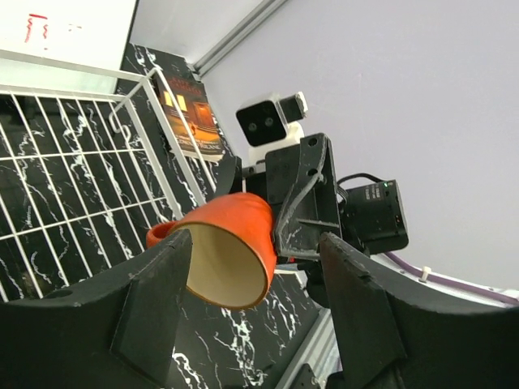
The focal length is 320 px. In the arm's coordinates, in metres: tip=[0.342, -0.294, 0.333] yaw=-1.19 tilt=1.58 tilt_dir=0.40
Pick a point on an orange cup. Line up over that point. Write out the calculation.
Orange cup: at (233, 254)
Going straight down, the gripper lands at: (241, 245)
Offset right in the image ~ 0.013 m, after correcting for the viewing angle (in raw pixels, the point is left of the landing spot)
Offset up in the image ~ 0.008 m, after correcting for the viewing angle (in raw pixels, the point is below the landing spot)
Image right, in the arm's axes = (cos(yaw), sin(yaw)) = (cos(-1.19), sin(-1.19)) = (0.372, -0.928)
Image up, in the arm's axes = (-sin(yaw), cos(yaw)) = (0.928, 0.372)
Move = offset right * image right + offset up * image up = 0.013 * (0.372, -0.928) + 0.008 * (0.928, 0.372) = (0.012, -0.009) m
Goal = tip + move = (0.342, -0.294) + (0.012, -0.009) = (0.354, -0.303) m
Distance to move = sqrt(0.012**2 + (-0.009)**2) = 0.015 m
Already lined up (within 0.02 m)? 0.015 < 0.02, so yes
